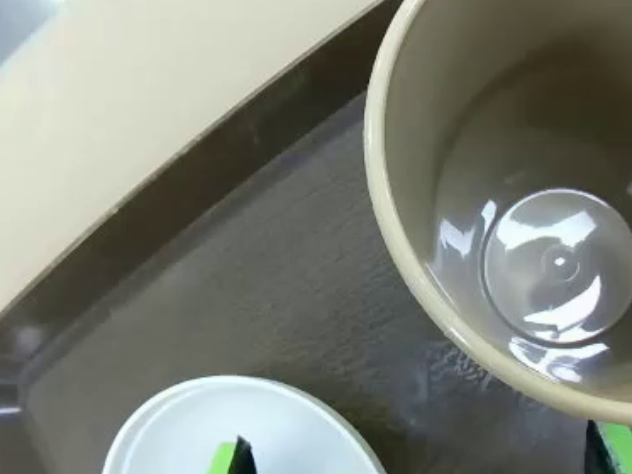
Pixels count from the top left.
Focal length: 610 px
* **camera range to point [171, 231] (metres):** 0.260
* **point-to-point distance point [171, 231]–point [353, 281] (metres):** 0.081
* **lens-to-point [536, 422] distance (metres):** 0.223
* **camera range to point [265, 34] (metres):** 0.277
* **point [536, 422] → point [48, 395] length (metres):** 0.211
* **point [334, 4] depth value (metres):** 0.274
